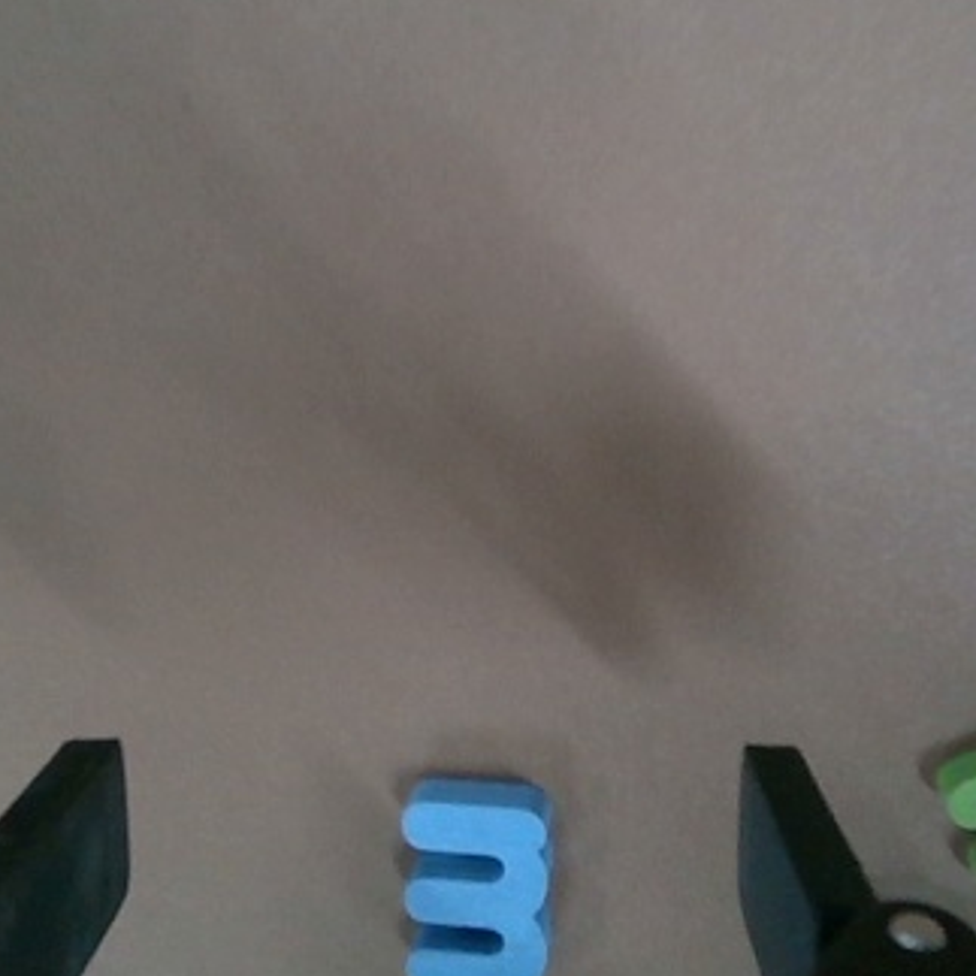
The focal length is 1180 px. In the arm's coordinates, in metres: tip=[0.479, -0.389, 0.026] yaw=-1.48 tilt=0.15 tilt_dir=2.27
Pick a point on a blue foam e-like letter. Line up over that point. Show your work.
Blue foam e-like letter: pixel (481, 883)
Going straight down, the gripper lands at: (466, 718)
Offset right in the image ≈ 0.004 m
Offset up in the image ≈ -0.024 m
Image right, in the arm's axes = (cos(yaw), sin(yaw)) = (cos(-1.48), sin(-1.48)) = (0.091, -0.996)
Image up, in the arm's axes = (-sin(yaw), cos(yaw)) = (0.996, 0.091)
Move = offset right * image right + offset up * image up = 0.004 * (0.091, -0.996) + (-0.024) * (0.996, 0.091) = (-0.024, -0.006) m
Goal = tip + move = (0.479, -0.389) + (-0.024, -0.006) = (0.455, -0.395) m
Distance to move = sqrt((-0.024)^2 + (-0.006)^2) = 0.025 m
Lined up already (within 0.02 m)? 0.025 >= 0.02, so no
